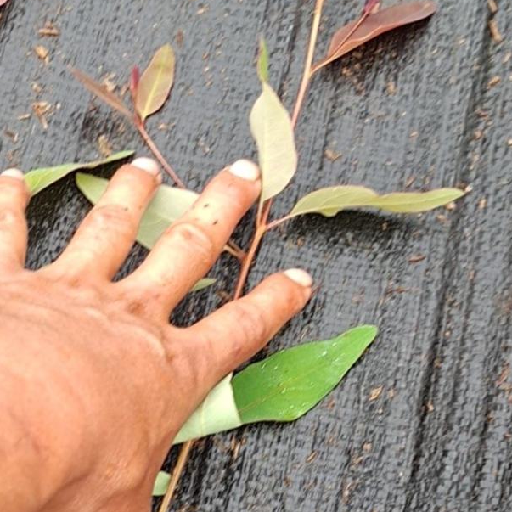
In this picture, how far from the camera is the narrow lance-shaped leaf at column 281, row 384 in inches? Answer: 20.4 inches
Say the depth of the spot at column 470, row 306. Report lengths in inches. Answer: 21.0 inches
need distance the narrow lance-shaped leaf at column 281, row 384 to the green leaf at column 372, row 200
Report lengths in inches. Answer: 3.0 inches
